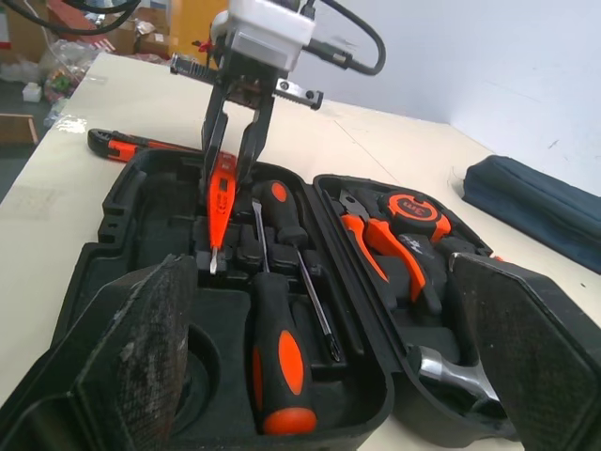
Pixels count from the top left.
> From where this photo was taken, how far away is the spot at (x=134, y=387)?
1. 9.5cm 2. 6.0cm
2
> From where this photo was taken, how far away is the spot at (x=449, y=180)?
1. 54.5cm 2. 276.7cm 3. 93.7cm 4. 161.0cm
1
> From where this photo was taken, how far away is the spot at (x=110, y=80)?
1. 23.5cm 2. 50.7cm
2
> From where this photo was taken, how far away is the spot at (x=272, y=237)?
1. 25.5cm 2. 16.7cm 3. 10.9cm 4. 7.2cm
1
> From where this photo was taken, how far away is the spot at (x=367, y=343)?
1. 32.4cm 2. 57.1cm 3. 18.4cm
3
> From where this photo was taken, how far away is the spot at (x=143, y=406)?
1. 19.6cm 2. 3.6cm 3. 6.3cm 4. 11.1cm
3
